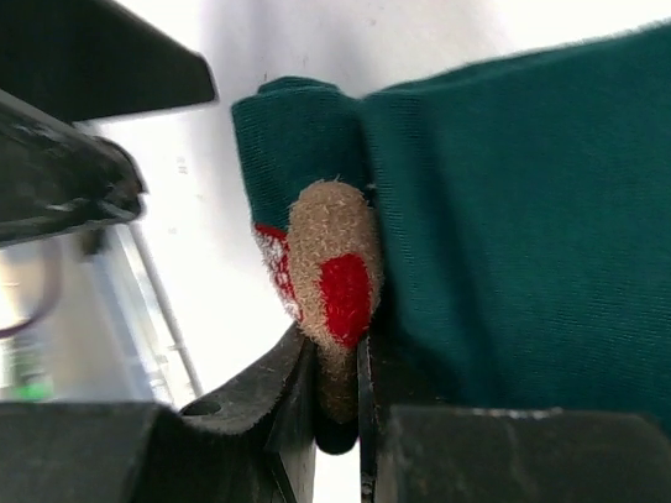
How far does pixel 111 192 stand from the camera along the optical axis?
0.315 feet

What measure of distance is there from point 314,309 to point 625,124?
0.238ft

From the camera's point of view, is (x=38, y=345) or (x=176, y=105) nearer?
(x=176, y=105)

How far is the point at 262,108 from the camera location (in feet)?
0.375

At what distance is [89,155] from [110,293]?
0.300 meters

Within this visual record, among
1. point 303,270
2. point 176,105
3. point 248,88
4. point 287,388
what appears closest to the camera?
point 287,388

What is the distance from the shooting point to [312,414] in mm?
110

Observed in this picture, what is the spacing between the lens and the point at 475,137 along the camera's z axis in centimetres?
9.9

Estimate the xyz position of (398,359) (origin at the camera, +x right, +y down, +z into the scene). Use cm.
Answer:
(1.3, 2.3, 10.1)

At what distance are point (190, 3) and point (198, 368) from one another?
185mm

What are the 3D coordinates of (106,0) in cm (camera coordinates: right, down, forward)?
(-6.3, -6.9, 13.7)

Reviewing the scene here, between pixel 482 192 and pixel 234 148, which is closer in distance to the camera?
pixel 482 192

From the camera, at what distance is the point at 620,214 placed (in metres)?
0.084

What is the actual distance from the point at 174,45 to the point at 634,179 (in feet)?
0.412

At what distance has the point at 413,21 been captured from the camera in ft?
0.407

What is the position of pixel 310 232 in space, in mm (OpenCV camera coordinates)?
(-6, -4, 111)

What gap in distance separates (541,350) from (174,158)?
20.4 centimetres

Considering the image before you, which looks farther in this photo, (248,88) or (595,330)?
(248,88)

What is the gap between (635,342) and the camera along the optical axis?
0.084 meters

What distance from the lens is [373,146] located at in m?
0.111

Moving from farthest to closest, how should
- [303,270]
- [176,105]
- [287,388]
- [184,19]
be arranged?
[184,19]
[176,105]
[303,270]
[287,388]

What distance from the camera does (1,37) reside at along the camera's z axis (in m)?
0.140

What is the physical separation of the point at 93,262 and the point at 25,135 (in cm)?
32.8
